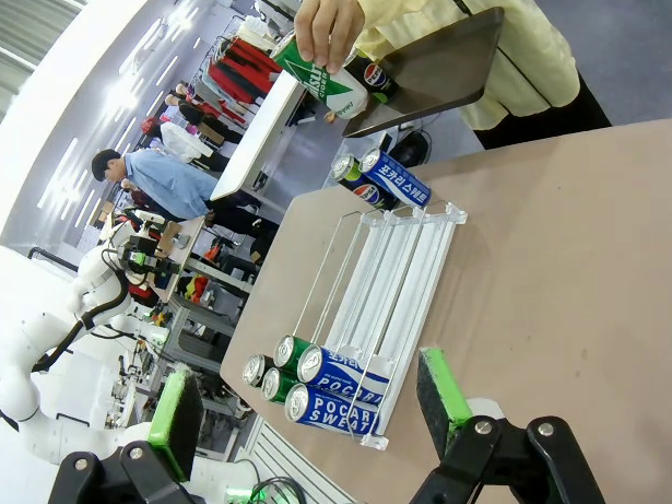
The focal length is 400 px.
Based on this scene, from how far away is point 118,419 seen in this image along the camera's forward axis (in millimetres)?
2108

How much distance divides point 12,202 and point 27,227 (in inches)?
17.52

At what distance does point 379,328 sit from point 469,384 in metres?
0.20

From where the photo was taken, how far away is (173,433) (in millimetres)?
103

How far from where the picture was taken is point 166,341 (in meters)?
2.37

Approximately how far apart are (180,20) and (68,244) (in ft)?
9.48

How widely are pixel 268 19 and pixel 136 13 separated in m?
1.52

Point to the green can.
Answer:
[319,78]

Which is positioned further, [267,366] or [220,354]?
[220,354]

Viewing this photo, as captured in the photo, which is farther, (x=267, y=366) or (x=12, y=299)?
(x=12, y=299)

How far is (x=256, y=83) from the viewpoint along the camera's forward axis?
11.767ft

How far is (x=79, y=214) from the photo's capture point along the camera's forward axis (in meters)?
3.79

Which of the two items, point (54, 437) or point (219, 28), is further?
point (219, 28)

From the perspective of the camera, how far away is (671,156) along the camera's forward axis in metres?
0.34

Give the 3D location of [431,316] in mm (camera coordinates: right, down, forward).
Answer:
(140, 94, 570)

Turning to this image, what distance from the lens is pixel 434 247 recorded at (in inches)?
24.40

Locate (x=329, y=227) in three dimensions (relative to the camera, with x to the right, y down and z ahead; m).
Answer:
(-0.016, -0.057, 0.946)

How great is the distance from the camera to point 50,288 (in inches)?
113.97
